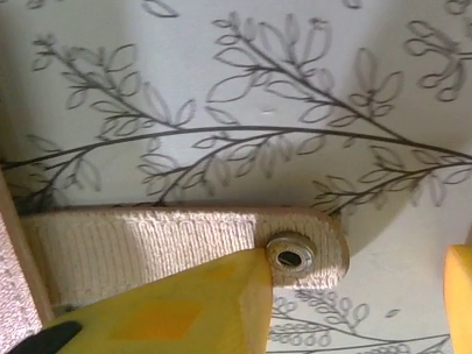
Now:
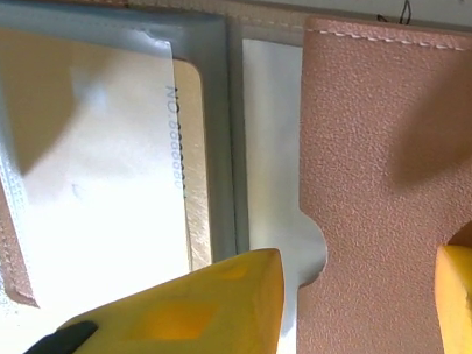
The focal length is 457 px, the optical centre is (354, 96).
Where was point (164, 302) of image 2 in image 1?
on the gripper
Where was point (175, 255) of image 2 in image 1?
out of view
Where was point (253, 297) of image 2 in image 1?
on the gripper
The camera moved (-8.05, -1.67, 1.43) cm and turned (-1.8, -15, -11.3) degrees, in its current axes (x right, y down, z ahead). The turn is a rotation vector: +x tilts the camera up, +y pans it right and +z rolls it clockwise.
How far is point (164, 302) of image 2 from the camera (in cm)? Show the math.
Same point in image 1: it moves with the camera, so can't triangulate
Depth ≈ 7.0 cm
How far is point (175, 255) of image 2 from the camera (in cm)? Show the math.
Same point in image 1: out of view, so can't triangulate
Depth ≈ 10.2 cm
